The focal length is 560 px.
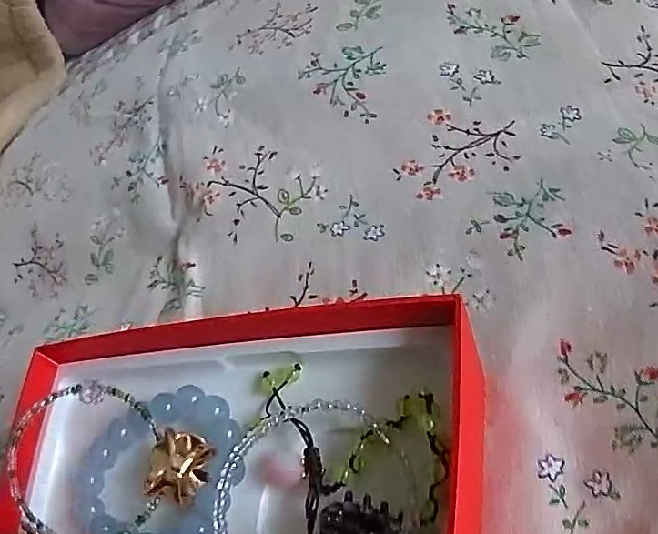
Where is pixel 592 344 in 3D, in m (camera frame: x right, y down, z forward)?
(0.095, 0.024, 0.187)

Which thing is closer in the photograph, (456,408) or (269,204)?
(456,408)

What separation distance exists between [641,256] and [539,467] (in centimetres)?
9.1

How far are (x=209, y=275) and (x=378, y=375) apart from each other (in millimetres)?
135

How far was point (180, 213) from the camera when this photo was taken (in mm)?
306

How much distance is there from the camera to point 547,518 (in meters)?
0.16

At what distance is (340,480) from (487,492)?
0.177 ft

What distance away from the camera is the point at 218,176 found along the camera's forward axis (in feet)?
0.98

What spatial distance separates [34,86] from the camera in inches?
19.12

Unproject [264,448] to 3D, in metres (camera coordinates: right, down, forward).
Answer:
(-0.021, 0.058, 0.173)

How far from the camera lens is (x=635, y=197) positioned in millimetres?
206

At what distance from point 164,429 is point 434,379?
9.7cm

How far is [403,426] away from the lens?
15.7 centimetres

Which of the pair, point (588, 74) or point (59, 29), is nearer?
point (588, 74)

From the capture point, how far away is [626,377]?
0.17 meters

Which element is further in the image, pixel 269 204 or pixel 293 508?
pixel 269 204

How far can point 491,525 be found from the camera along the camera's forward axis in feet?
0.55

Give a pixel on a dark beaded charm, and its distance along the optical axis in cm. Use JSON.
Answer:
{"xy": [352, 526], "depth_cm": 14.4}
